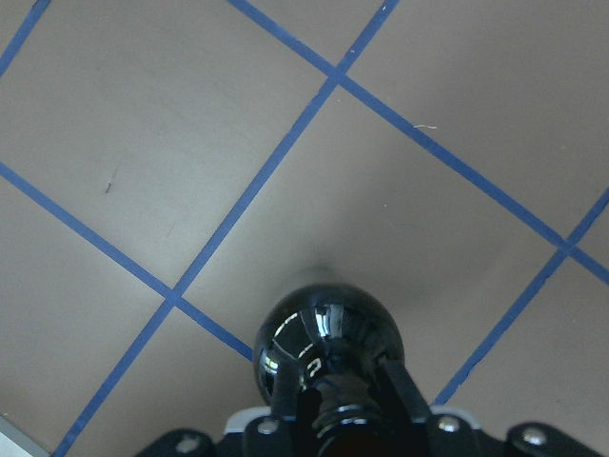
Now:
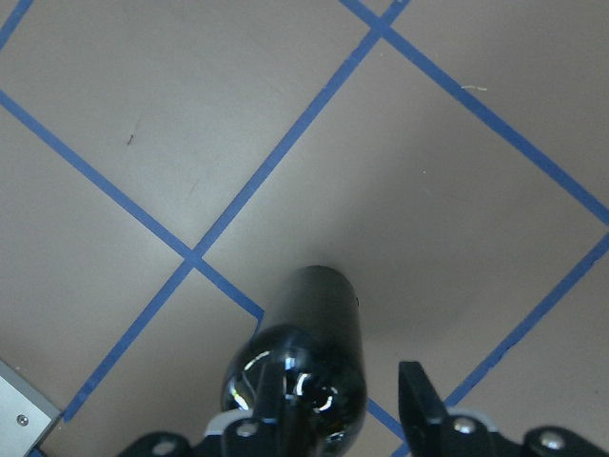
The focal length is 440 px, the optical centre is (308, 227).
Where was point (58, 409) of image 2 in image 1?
[47, 452]
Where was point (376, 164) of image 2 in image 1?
[341, 200]
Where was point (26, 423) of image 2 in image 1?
out of view
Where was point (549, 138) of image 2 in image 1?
[496, 169]
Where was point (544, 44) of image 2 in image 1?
[486, 84]
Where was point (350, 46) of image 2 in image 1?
[310, 93]
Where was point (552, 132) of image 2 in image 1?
[499, 164]
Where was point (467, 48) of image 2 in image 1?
[417, 91]
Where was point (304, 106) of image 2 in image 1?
[271, 149]
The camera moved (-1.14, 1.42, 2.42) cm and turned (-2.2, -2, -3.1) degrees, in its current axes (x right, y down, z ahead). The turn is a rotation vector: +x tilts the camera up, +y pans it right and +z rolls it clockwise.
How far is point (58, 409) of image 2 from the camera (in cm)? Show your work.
Match in image 1: (47, 452)
Lens distortion: small
Without the rotation = (47, 452) rotated by (2.2, 2, 3.1) degrees = (61, 414)
Parallax in y = 414 - 409 = 5 px, too small to triangulate
Depth ≈ 39.5 cm
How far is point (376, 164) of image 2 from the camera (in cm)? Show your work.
Match in image 1: (341, 200)
Lens distortion: small
Without the rotation = (341, 200) rotated by (2.2, 2, 3.1) degrees = (358, 185)
Parallax in y = 185 - 164 = 21 px
Pixels from centre = 185 - 227 = -42 px
Depth = (focal length × move down - pixels from centre × move ahead) / parallax = (440 × 1.42 - (-42) × 2.42) / 21 = (624.8 - (-101.64)) / 21 = 726.44 / 21 = 34.6 cm
